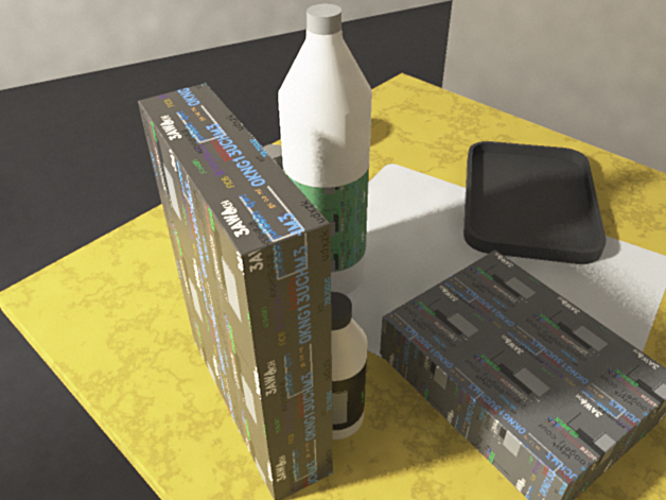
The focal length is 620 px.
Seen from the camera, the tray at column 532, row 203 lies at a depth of 82.6cm.
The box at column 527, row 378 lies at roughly 55.1cm from the camera.
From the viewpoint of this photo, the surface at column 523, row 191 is 84.5cm away.
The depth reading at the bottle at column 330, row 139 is 56.4cm.
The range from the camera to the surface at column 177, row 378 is 62.3cm.
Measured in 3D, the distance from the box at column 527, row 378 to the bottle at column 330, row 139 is 27.4cm.
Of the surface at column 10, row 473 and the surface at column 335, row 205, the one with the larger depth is the surface at column 10, row 473.
